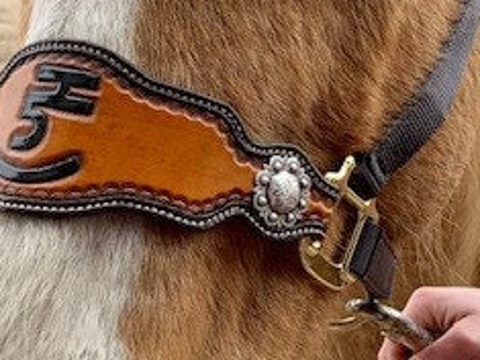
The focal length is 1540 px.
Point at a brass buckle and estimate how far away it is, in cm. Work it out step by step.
Position in the image: (342, 240)
Edge pixels: (325, 287), (354, 156)
Span in pixels = √((354 − 325)² + (287 − 156)²) = 134 px
Actual span ≈ 9.8 cm
Depth = focal length × actual span / span in pixels = 1540 × 9.8 / 134 = 112.6 cm
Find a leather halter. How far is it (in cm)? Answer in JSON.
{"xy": [205, 142], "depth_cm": 101.5}
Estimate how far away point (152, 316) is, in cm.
98.4
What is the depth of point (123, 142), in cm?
99.5
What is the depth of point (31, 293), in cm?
95.7
